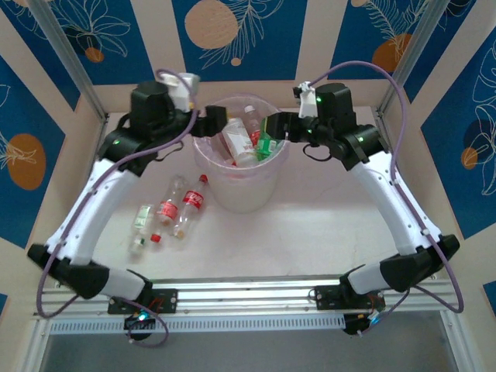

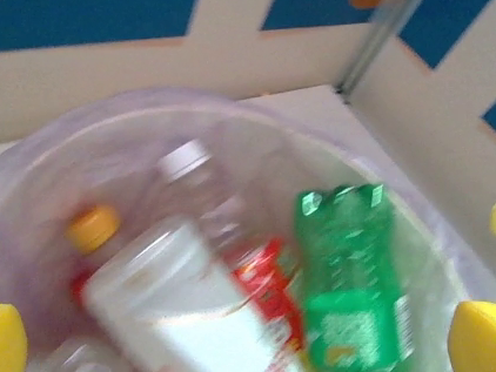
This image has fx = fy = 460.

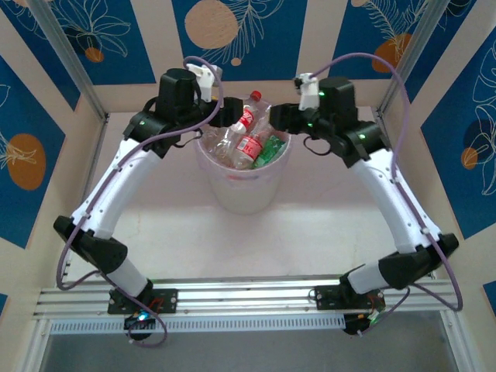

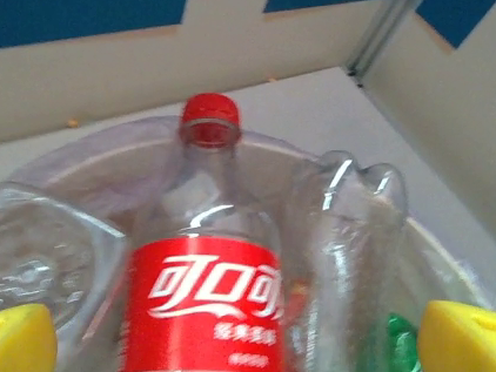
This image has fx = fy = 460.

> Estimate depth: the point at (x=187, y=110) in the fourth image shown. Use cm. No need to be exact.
23
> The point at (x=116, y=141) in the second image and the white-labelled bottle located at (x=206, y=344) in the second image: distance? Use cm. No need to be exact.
12
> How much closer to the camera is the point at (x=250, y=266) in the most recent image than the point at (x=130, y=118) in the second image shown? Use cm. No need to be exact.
9
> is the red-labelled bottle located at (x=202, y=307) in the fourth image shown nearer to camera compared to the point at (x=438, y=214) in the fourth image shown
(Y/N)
Y
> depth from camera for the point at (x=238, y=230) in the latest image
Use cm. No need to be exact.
18
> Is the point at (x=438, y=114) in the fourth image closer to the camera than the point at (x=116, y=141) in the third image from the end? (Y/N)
N
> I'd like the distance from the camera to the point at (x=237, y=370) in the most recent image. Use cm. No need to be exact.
15
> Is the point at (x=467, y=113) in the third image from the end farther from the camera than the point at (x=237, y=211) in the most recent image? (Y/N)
Y
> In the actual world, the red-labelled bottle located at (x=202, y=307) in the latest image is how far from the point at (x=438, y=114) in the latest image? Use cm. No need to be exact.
72
